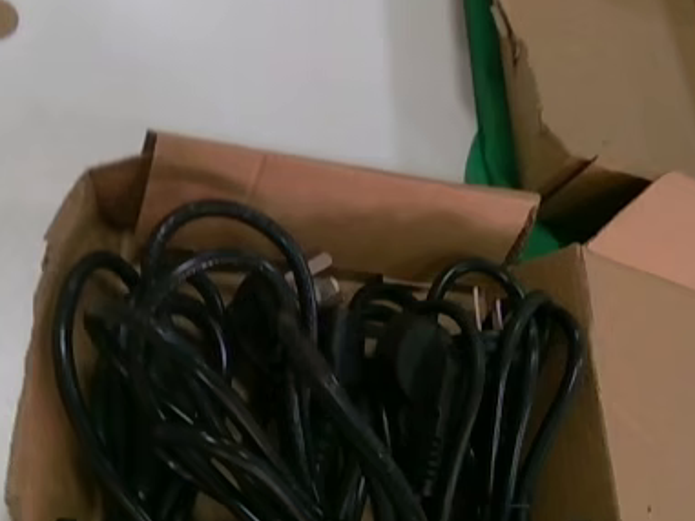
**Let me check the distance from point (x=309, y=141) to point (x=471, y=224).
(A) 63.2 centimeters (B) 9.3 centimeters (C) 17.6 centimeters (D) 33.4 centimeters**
B

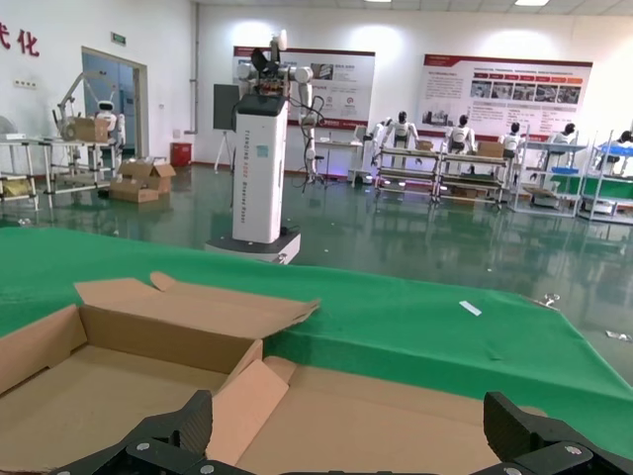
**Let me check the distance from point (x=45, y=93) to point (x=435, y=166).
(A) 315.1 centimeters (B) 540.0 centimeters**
B

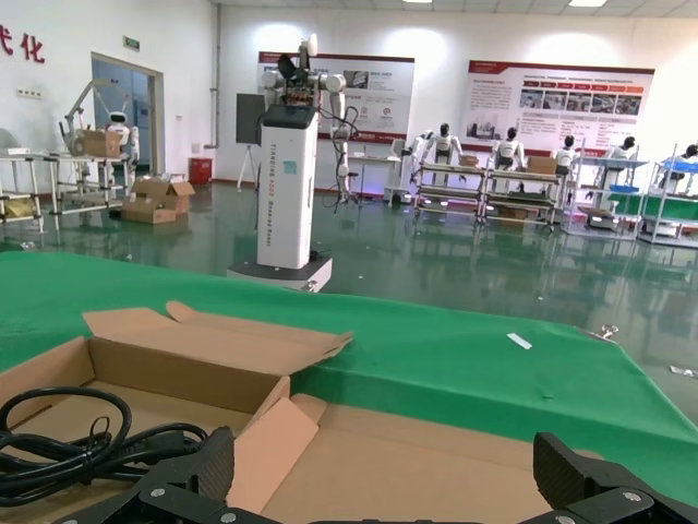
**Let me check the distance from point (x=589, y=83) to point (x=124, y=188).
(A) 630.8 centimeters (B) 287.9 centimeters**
A

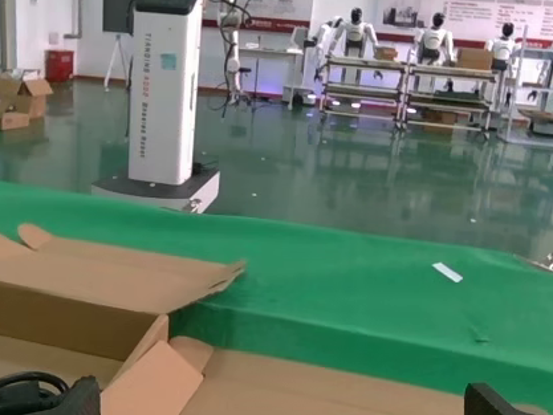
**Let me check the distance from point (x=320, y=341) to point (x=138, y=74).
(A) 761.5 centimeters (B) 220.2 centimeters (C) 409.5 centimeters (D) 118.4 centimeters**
B

